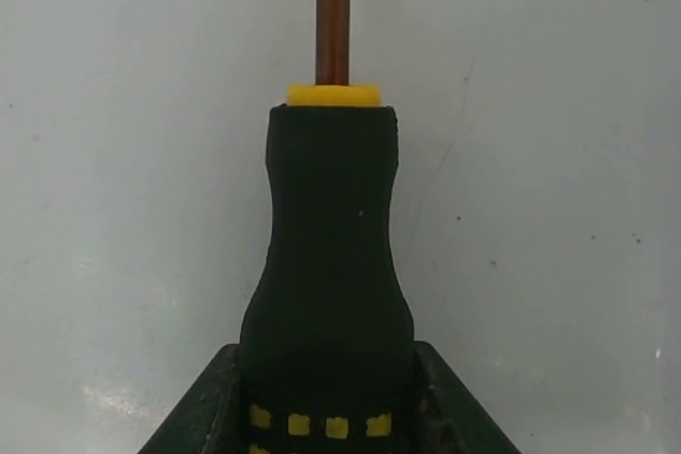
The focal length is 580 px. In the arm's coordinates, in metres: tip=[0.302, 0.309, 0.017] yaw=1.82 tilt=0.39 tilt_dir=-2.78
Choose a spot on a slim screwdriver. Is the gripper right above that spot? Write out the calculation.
Slim screwdriver: at (328, 238)
Spot straight below the gripper: (326, 375)
Offset right in the picture ≈ 0.002 m
Offset up in the picture ≈ 0.026 m
Picture right, in the arm's axes = (cos(yaw), sin(yaw)) = (cos(1.82), sin(1.82)) = (-0.247, 0.969)
Picture up, in the arm's axes = (-sin(yaw), cos(yaw)) = (-0.969, -0.247)
Move = offset right · picture right + offset up · picture up = 0.002 · (-0.247, 0.969) + 0.026 · (-0.969, -0.247) = (-0.026, -0.004) m
New position = tip + move = (0.302, 0.309) + (-0.026, -0.004) = (0.276, 0.305) m
Distance to move = √((-0.026)² + (-0.004)²) = 0.026 m
Lined up (within 0.02 m)? 0.026 ≥ 0.02, so no
